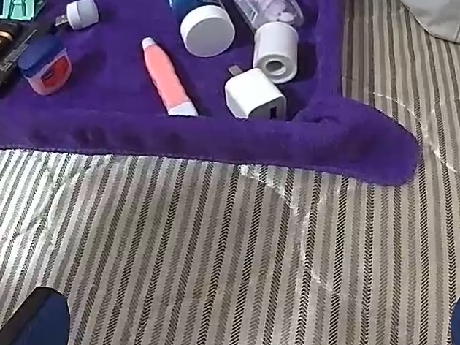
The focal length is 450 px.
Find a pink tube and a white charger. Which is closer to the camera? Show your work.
Pink tube: pixel (167, 74), depth ≈ 28.9 cm
White charger: pixel (256, 96), depth ≈ 25.7 cm
Depths: 25.7 < 28.9
Answer: white charger
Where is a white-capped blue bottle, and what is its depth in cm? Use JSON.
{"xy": [198, 9], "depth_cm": 29.0}
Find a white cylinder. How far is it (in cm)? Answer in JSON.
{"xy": [275, 50], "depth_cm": 27.8}
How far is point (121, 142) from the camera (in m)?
0.256
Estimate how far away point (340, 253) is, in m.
0.236
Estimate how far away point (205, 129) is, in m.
0.239
